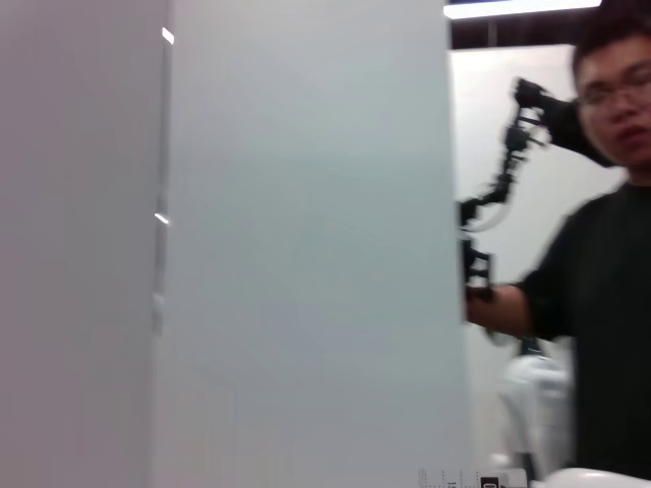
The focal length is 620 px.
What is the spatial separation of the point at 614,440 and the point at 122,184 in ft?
2.531

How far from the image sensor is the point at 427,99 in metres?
0.837

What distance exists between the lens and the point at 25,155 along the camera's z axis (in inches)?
21.72

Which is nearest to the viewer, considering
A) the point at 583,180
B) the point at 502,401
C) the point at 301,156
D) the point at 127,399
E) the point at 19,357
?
the point at 19,357

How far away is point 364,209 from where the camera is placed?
0.818m

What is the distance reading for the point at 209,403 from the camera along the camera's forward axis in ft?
2.598

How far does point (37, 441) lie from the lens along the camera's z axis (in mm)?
563

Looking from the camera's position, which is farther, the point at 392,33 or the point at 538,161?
the point at 538,161

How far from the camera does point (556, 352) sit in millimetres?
2047

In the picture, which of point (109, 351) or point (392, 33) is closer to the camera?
point (109, 351)

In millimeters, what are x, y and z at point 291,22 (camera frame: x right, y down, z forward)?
(-38, -310, 862)

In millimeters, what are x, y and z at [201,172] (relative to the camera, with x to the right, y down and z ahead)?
(-158, -101, 838)

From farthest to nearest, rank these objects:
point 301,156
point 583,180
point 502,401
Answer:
point 583,180 → point 502,401 → point 301,156

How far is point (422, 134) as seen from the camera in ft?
2.724

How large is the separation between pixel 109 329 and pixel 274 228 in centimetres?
24.6

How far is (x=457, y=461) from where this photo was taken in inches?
29.82

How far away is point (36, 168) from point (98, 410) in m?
0.266

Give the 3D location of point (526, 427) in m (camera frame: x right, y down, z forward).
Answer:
(0.635, 0.555, 1.913)

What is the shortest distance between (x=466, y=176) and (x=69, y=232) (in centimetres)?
303.8

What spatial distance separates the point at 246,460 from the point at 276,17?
592 mm

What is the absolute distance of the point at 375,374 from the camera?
783mm

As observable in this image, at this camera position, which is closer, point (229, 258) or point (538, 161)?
point (229, 258)

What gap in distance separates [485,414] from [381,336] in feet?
5.703
